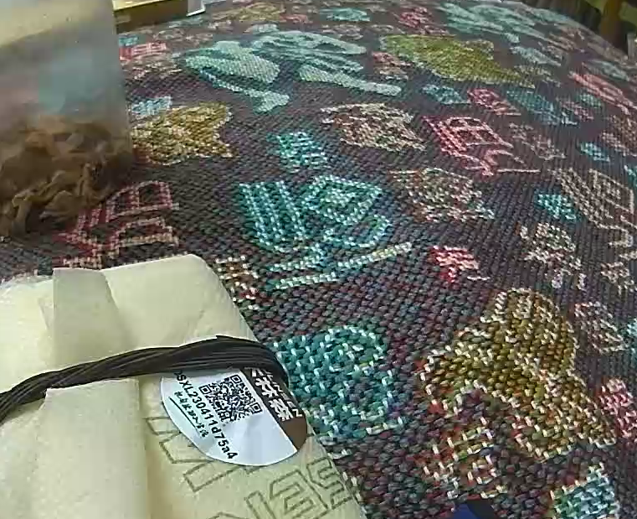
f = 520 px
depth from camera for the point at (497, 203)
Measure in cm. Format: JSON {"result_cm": 21.0}
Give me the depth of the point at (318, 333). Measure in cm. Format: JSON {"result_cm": 14.8}
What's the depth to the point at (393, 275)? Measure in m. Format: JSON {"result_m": 0.168}
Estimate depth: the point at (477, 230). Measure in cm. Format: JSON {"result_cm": 19.3}
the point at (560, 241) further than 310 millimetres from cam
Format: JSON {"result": false}
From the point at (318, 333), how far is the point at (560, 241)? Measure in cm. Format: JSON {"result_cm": 11.7}
